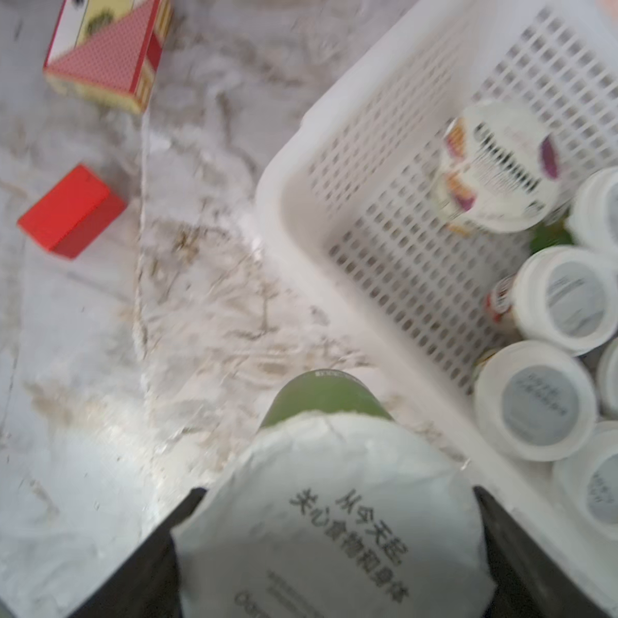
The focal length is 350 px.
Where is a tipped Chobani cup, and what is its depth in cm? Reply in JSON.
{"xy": [494, 172], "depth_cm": 25.4}
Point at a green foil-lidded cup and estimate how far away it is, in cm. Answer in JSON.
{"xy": [325, 541], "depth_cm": 6.9}
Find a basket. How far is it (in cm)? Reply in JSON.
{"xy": [276, 187], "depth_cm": 18.8}
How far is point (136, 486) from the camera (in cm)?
25.9
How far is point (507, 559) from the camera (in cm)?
7.0
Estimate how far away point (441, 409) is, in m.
0.193
